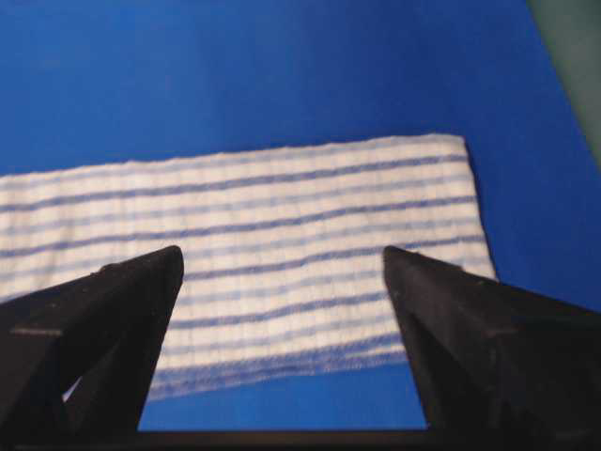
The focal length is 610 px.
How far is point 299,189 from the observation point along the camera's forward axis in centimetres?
35.9

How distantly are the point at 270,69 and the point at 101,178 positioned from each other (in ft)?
0.429

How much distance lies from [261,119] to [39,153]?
131 millimetres

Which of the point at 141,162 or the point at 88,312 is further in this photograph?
the point at 141,162

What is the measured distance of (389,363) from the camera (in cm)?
32.1

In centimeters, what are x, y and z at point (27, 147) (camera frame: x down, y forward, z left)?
(-5.0, 35.1, 15.5)

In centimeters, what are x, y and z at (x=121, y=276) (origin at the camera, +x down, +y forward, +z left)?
(0.8, 12.1, 3.5)

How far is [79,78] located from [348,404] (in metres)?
0.252

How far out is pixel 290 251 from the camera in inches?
13.42

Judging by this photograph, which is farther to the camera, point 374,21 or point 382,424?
point 374,21

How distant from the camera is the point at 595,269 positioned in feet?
1.182

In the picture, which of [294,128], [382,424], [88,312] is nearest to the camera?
[88,312]

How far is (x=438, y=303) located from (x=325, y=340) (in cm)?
20.9

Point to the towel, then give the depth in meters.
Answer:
(244, 226), 0.344 meters

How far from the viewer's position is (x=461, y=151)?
0.380 metres

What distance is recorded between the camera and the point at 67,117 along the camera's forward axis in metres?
0.363

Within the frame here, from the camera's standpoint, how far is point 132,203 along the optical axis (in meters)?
0.342

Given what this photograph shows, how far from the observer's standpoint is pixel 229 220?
0.345m
